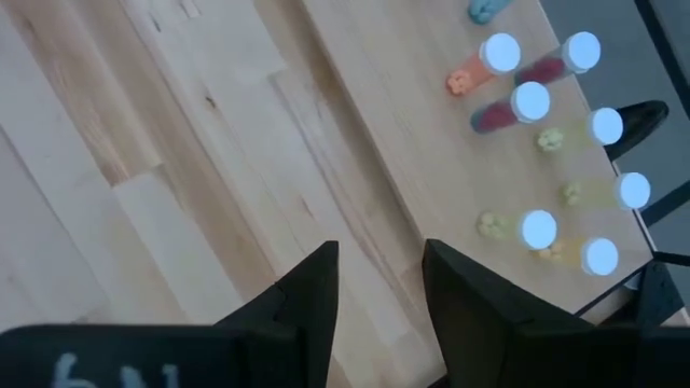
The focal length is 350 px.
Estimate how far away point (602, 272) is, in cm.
24.2
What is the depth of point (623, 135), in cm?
34.6
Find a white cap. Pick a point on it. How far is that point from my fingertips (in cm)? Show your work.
Where the fingertips would meet: at (383, 255), depth ~ 10.9 cm
White cap: at (530, 98), depth ~ 23.5 cm
Ahead = object depth - fingertip depth = 23.5 - 10.9 = 12.6 cm
Right of the fingertips ~ 11.2 cm
Down from the fingertips ~ -8.4 cm
Distance = sqrt(ahead**2 + right**2 + down**2) = sqrt(12.6**2 + 11.2**2 + (-8.4)**2) = 18.8 cm
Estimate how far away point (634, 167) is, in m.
1.416
